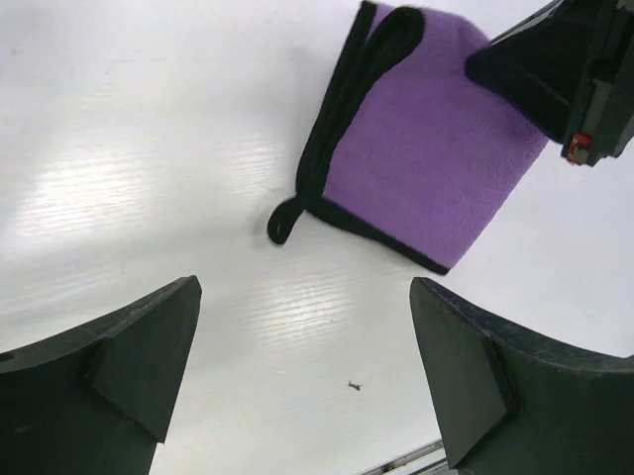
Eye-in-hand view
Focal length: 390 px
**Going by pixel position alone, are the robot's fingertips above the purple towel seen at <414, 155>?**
no

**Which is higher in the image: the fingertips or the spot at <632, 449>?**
the fingertips

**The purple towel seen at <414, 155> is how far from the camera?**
25.7 cm

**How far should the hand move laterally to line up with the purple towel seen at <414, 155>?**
right: 6.9 cm

